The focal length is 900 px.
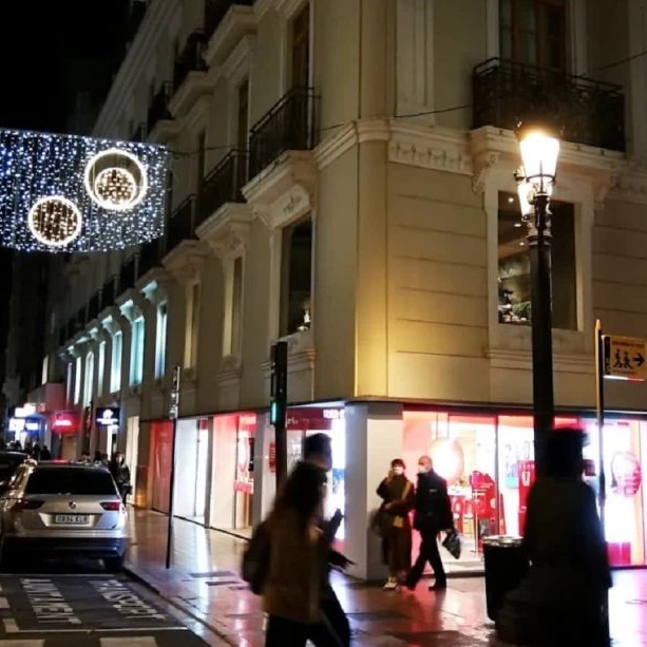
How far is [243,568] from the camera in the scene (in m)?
5.58

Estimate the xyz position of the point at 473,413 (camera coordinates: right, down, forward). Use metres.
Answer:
(2.38, 1.43, 14.37)

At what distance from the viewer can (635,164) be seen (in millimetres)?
15701

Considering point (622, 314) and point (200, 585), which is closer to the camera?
point (200, 585)

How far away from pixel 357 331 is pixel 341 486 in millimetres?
3025

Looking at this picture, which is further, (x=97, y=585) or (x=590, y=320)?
(x=590, y=320)

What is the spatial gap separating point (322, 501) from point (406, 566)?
282 inches

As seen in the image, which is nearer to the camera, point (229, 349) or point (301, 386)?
point (301, 386)

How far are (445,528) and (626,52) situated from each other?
951 centimetres

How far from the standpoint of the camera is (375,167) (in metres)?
13.8

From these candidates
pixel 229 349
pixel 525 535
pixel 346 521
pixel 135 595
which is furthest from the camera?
pixel 229 349

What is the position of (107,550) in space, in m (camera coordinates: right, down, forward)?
(-3.16, 3.32, 13.11)

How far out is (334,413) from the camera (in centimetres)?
1493

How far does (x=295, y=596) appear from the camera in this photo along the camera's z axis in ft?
17.8

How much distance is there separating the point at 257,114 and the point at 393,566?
10143 millimetres

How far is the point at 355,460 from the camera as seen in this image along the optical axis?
44.1 ft

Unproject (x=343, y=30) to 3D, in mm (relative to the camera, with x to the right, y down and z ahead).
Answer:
(329, -4820, 14840)

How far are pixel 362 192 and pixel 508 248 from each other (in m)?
2.78

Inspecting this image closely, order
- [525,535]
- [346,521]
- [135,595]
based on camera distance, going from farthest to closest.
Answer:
1. [346,521]
2. [135,595]
3. [525,535]

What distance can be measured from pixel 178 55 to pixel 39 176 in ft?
36.6

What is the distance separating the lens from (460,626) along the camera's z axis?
32.0 feet

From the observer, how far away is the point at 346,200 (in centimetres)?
1413

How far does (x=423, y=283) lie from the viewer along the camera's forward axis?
13841 mm
